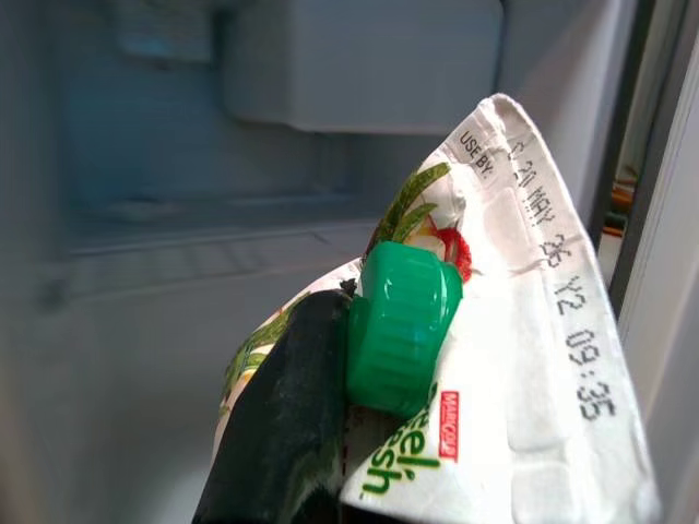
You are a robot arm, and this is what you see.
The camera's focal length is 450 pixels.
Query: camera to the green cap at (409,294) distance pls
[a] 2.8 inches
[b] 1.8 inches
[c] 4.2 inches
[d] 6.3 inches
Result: a
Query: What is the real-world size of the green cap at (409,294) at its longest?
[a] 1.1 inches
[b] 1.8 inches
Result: a
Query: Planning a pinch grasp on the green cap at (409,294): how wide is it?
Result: 0.6 inches
